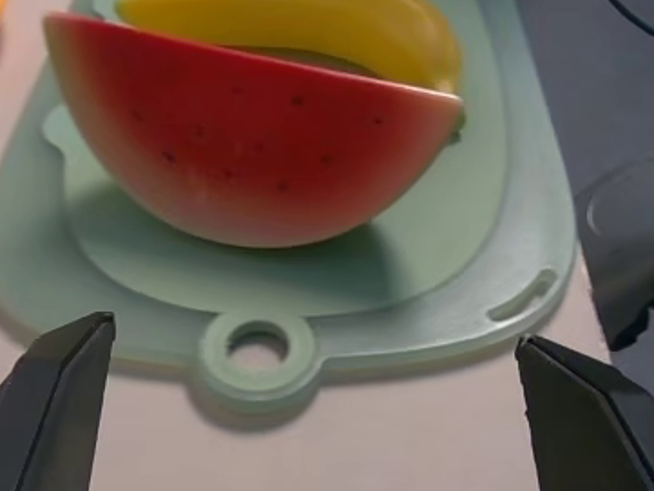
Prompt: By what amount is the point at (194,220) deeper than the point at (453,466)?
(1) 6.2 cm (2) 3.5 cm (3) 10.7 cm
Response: (2) 3.5 cm

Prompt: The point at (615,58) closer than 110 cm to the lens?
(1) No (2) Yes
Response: (1) No

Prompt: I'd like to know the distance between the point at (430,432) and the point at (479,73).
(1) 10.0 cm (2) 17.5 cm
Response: (2) 17.5 cm

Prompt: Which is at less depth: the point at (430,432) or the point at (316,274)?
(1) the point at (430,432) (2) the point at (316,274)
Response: (1) the point at (430,432)

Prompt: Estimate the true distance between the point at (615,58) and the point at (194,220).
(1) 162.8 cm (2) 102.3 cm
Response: (1) 162.8 cm

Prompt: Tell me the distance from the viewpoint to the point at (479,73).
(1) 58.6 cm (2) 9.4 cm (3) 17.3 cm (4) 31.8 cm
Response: (4) 31.8 cm

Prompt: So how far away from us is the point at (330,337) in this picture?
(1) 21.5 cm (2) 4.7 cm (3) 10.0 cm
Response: (1) 21.5 cm

